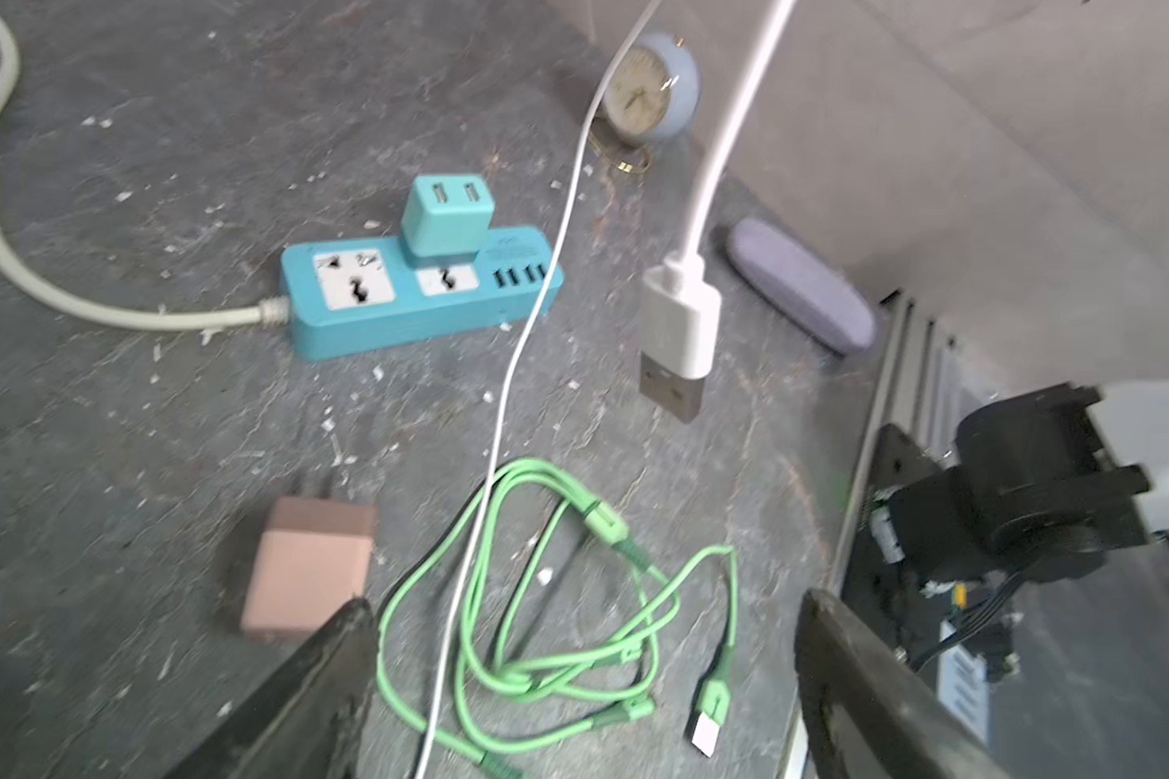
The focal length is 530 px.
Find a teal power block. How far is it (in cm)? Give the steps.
Location: (369, 301)
Edge pixels: (290, 305), (546, 268)
Size in pixels = √((546 − 290)² + (305 − 268)²) = 259 px
Actual size ≈ 14.7 cm
Depth = focal length × actual size ÷ size in pixels = 530 × 14.7 ÷ 259 = 30.1 cm
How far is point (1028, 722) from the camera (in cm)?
36.0
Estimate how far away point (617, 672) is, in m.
0.27
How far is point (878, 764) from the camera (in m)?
0.07
